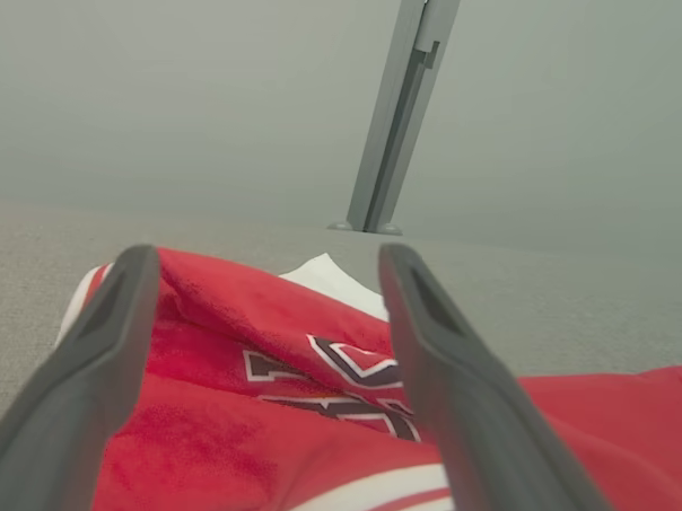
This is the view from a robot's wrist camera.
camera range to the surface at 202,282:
206mm
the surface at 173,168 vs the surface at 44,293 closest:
The surface at 44,293
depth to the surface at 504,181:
801mm
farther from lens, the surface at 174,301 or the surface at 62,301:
The surface at 62,301
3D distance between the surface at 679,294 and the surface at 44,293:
503mm
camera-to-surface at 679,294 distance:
518mm
